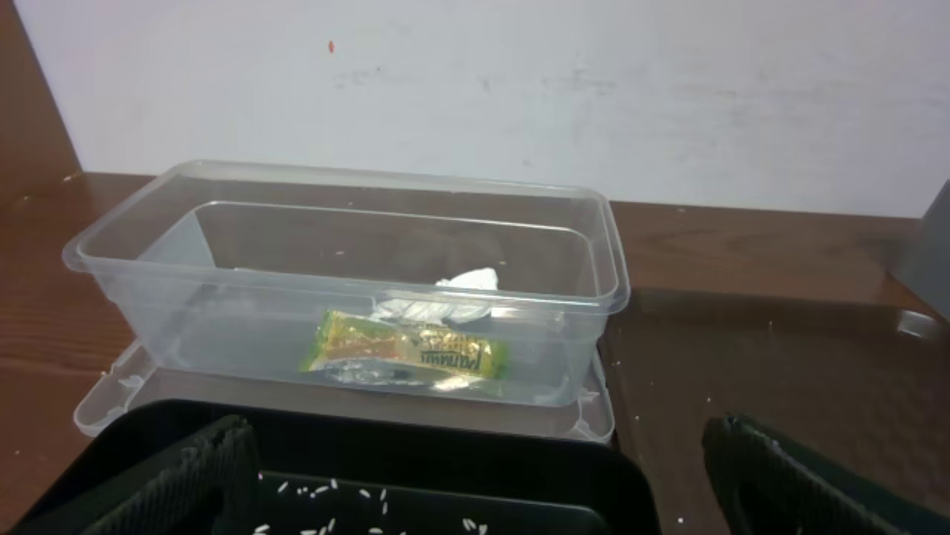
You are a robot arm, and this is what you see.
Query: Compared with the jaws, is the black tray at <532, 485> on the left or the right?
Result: right
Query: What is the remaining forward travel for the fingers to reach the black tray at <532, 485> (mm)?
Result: 109
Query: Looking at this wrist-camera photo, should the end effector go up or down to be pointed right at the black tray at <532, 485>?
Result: down
